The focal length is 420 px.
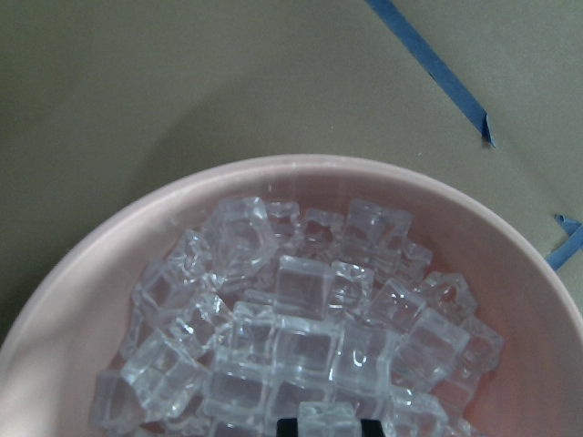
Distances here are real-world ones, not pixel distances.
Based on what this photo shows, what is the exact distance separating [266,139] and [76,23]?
111mm

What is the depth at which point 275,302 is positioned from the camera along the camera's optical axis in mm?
172

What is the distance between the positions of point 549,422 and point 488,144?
0.140m

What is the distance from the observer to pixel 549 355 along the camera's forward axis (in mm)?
152

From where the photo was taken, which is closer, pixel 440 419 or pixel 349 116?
pixel 440 419

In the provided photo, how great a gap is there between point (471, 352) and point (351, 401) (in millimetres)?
56

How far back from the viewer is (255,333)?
165 mm

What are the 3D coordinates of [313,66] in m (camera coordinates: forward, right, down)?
(0.222, 0.011, -0.079)

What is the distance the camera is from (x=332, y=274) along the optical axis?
0.175 meters

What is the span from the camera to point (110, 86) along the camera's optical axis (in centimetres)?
21.5

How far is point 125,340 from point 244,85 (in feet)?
0.447

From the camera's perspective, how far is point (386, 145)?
0.747ft

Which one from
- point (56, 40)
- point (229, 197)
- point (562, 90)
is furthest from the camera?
point (562, 90)

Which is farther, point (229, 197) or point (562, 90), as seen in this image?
point (562, 90)

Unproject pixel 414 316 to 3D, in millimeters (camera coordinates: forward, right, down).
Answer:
(172, 50, 41)

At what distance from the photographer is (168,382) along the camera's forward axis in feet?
0.548

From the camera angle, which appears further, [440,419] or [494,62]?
[494,62]

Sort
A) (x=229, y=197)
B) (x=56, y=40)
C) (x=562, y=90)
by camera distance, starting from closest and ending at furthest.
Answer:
(x=229, y=197) → (x=56, y=40) → (x=562, y=90)

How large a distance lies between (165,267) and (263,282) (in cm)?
4.1

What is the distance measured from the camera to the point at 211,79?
0.218 m

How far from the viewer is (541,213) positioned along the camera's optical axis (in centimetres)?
23.7

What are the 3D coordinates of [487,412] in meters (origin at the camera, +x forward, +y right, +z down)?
(0.185, 0.086, 0.086)

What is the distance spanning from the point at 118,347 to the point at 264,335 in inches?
2.70
